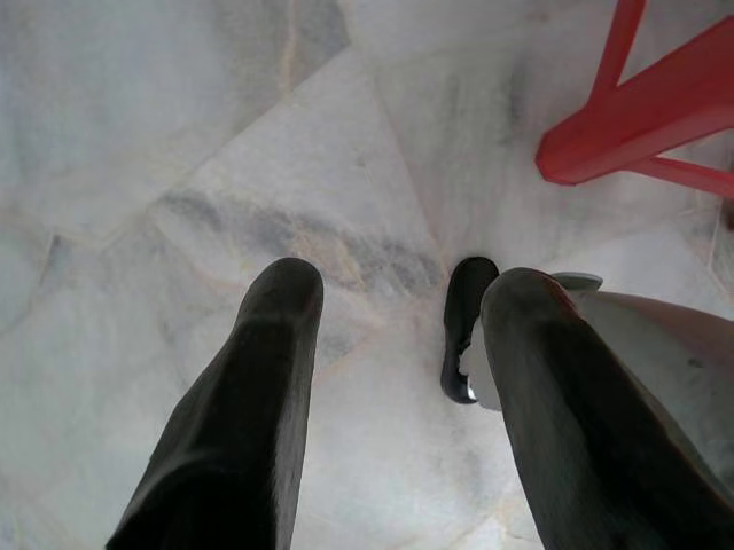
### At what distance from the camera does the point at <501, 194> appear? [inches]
25.2 inches

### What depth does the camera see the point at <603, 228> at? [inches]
25.4 inches

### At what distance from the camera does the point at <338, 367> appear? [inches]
25.7 inches

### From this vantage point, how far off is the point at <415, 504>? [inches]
26.1 inches

